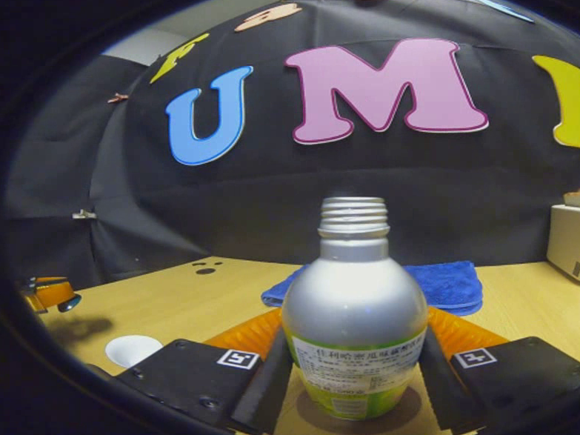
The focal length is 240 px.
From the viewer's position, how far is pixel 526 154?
24.1 cm

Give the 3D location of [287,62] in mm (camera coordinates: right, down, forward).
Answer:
(-37, -388, 420)

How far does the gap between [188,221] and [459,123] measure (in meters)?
0.659

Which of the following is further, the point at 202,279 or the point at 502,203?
the point at 202,279

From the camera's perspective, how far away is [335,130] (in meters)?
0.412

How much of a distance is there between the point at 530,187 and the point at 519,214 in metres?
0.065

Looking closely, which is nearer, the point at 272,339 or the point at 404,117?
the point at 272,339

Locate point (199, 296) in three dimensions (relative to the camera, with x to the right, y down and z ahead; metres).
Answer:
(-0.186, 0.168, 0.413)

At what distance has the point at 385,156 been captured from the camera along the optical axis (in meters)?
0.384

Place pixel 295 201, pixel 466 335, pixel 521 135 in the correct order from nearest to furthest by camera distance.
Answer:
1. pixel 466 335
2. pixel 521 135
3. pixel 295 201

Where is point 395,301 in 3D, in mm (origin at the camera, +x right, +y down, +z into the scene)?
(37, 35, 74)

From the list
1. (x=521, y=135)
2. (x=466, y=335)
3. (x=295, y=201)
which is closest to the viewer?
(x=466, y=335)

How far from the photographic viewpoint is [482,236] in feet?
1.081

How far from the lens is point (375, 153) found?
15.38 inches

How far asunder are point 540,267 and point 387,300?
0.477 m

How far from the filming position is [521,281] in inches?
9.22

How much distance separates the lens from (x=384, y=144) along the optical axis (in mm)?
378

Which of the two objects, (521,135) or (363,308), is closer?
(363,308)

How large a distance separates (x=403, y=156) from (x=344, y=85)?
196mm

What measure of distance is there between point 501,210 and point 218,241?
659mm

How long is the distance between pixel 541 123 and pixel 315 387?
0.535m

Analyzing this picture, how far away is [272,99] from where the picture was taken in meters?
0.459

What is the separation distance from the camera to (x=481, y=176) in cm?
30.4
